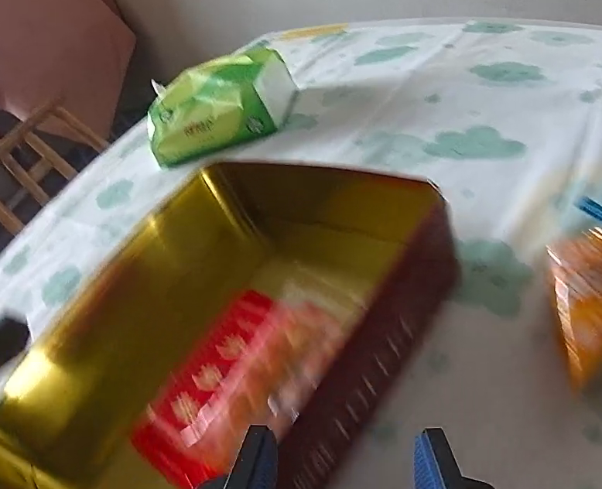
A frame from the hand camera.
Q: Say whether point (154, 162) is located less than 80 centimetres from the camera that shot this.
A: yes
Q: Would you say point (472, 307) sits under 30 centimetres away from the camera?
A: yes
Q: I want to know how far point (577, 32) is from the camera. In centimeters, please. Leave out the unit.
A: 40.3
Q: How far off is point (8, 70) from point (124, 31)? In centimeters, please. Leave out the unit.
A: 58.6
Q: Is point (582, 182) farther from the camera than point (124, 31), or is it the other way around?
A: point (124, 31)
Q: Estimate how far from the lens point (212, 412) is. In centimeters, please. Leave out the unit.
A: 19.3
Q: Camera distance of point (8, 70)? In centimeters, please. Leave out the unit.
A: 175.3
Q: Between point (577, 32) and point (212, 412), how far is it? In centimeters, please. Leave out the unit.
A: 48.8
